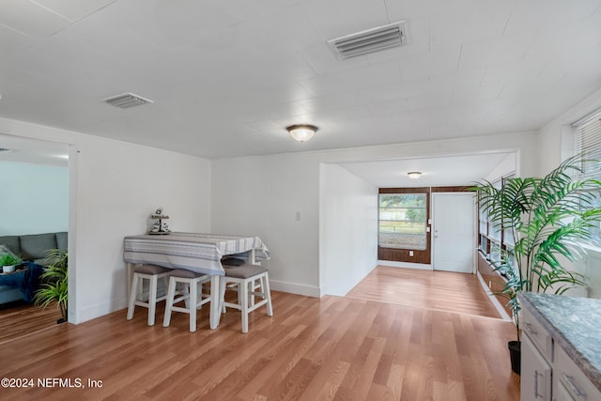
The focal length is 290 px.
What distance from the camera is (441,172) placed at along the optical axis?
5.72m

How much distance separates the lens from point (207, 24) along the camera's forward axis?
132 cm

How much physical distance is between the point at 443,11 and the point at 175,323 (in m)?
3.59

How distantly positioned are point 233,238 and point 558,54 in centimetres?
319

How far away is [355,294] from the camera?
5.87 meters

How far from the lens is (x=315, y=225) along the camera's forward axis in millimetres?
4285

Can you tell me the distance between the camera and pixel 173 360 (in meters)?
2.46

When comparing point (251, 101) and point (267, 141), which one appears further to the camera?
point (267, 141)

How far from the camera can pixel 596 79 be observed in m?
1.86

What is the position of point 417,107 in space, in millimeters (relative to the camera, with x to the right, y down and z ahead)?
(976, -776, 2418)

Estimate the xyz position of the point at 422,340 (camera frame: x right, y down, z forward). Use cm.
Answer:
(120, 138, 285)

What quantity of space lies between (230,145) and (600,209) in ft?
11.8

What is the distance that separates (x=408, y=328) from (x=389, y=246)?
582 centimetres

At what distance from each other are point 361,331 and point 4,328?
395 cm

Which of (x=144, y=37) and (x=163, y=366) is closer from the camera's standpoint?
(x=144, y=37)

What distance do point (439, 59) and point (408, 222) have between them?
7515 mm

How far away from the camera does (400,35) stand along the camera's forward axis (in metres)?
1.39

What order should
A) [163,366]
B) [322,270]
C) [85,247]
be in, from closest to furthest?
1. [163,366]
2. [85,247]
3. [322,270]

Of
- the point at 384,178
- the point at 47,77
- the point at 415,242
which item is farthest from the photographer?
the point at 415,242

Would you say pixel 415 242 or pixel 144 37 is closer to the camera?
pixel 144 37

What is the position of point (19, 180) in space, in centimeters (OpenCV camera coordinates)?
(-508, -36, 523)

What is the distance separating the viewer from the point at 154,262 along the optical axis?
3484 mm

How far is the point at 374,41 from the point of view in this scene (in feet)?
4.78
